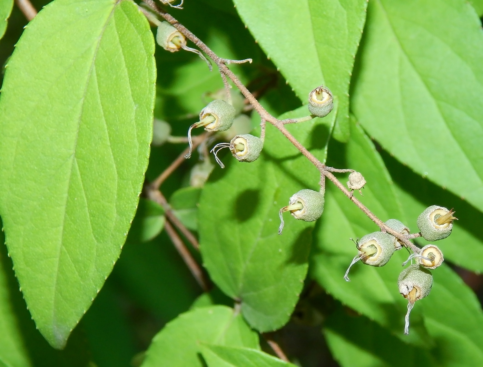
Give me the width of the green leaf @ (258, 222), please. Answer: around 1.8 cm
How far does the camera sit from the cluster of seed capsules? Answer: around 10.6 cm
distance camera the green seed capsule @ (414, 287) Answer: around 10.3 cm
